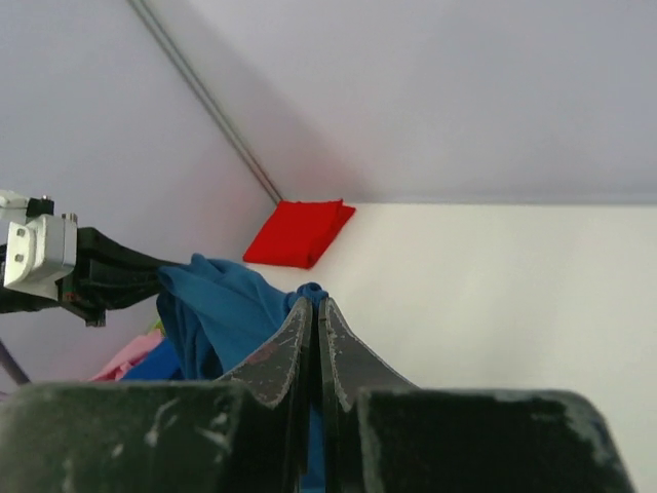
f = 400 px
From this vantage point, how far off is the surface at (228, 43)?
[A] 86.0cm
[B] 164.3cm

[A] 86.0cm

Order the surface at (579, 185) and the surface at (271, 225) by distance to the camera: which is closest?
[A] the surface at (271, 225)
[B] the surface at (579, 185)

[B] the surface at (579, 185)

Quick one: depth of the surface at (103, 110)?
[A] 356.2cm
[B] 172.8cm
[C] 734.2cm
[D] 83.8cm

[D] 83.8cm

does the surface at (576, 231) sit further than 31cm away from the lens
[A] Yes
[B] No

[A] Yes

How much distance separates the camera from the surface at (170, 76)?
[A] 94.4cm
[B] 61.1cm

[A] 94.4cm

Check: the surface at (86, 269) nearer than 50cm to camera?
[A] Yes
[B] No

[A] Yes

